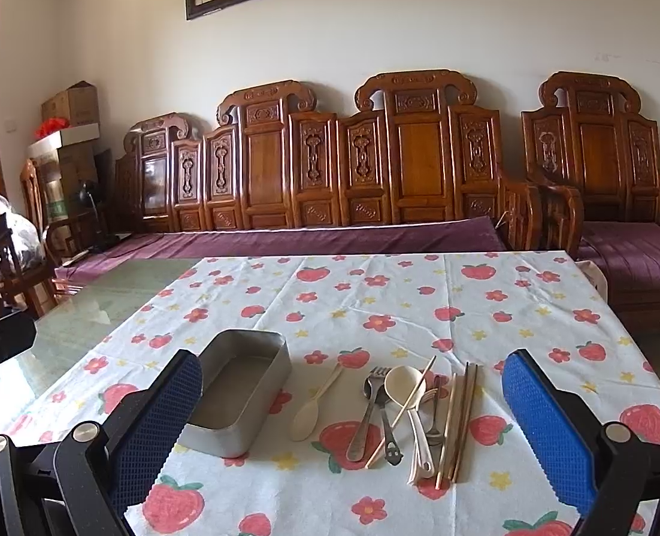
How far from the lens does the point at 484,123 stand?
4.439ft

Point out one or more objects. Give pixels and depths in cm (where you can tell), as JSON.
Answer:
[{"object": "strawberry-print tablecloth", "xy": [415, 303], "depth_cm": 69.2}, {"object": "armchair", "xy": [643, 238], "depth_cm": 99.5}, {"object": "empty grey metal tin", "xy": [242, 396]}, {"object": "cream plastic spoon", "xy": [304, 422], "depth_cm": 45.1}]

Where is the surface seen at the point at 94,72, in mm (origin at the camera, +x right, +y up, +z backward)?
(-1574, 1252, -1809)

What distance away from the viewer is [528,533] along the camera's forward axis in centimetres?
24.7

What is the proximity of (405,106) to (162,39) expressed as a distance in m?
1.422

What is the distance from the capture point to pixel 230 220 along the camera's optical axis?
176.6 cm

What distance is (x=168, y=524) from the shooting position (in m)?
0.305

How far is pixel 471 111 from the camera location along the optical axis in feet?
4.444

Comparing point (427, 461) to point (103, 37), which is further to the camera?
point (103, 37)

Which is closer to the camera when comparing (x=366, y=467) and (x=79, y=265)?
(x=366, y=467)

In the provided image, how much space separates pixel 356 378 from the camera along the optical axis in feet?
1.709

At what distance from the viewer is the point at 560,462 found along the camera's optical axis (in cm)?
6.8

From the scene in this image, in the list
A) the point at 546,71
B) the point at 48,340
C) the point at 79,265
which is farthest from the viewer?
the point at 79,265

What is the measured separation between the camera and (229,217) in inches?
69.43

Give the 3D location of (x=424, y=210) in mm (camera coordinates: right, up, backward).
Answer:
(393, 239, -1495)

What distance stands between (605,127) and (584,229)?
0.516m

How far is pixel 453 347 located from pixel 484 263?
0.339 m

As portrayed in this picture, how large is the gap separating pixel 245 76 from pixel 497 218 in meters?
1.352
